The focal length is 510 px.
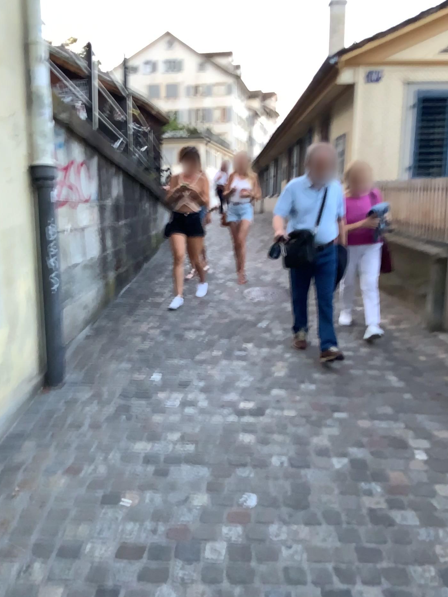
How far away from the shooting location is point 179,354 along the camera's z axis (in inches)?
150

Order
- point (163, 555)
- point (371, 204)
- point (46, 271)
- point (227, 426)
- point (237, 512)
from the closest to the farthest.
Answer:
point (163, 555), point (237, 512), point (227, 426), point (46, 271), point (371, 204)

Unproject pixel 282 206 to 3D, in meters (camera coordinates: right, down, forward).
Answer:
(0.45, -0.70, 3.86)

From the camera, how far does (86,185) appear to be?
167 inches

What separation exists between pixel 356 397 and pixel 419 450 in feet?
2.08

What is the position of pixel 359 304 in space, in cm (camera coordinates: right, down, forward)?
(118, 5, 442)

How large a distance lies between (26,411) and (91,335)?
138cm

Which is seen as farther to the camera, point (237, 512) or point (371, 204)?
point (371, 204)

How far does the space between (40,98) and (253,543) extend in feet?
8.64

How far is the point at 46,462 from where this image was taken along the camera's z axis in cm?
237

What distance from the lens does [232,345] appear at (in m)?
4.04

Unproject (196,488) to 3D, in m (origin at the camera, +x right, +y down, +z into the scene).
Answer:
(-0.12, 0.83, 2.22)

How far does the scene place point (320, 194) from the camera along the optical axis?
12.3ft

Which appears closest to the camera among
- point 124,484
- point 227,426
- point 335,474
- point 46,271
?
point 124,484

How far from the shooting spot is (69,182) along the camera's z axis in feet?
12.5

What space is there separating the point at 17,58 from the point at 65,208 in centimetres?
117

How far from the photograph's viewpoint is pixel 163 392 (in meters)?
3.14

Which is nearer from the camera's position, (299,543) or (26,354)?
(299,543)

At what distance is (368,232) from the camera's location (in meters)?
4.41

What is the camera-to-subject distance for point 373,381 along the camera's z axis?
3479 mm

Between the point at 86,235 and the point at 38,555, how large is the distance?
9.51ft

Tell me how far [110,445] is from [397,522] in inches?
53.4

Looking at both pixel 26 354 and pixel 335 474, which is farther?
pixel 26 354
